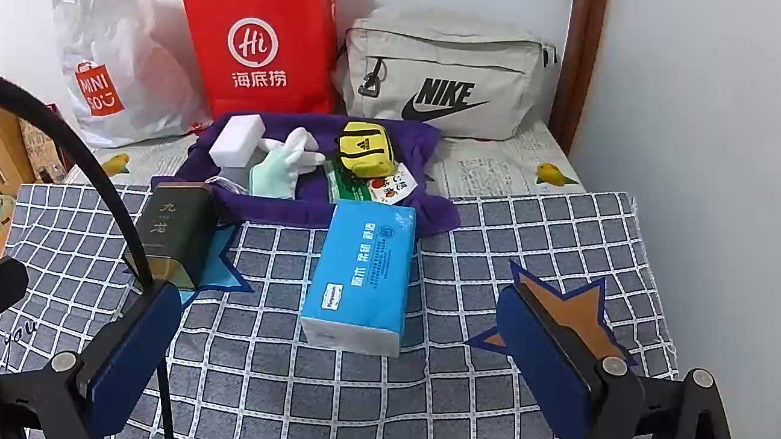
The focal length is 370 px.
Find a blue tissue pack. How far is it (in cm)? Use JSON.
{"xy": [363, 280], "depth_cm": 32.6}
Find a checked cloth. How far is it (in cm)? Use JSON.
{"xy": [332, 430], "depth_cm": 26.9}
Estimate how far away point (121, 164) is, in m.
0.580
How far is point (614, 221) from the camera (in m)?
0.402
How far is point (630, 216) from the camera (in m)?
0.399
